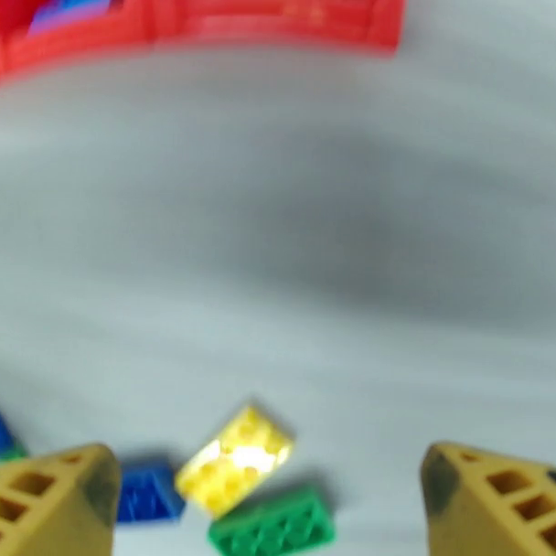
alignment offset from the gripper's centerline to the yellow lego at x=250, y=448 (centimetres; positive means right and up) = [-1.4, -7.0]
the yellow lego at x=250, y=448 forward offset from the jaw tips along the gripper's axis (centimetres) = 6.1
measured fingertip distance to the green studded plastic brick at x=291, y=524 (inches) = 4.2
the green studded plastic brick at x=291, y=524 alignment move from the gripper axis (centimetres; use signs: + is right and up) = [0.6, -10.1]
